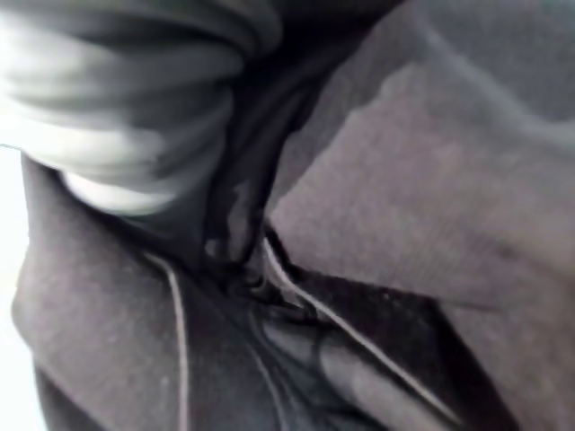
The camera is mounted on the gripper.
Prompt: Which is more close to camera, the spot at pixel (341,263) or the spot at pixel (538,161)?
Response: The spot at pixel (538,161)

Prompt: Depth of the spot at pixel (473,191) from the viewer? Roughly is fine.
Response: About 48 millimeters

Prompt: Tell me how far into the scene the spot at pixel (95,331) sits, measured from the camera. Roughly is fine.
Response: About 55 millimeters

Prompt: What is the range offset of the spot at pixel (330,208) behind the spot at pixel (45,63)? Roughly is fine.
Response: About 21 millimeters

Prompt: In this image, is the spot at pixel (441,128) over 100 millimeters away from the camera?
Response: No

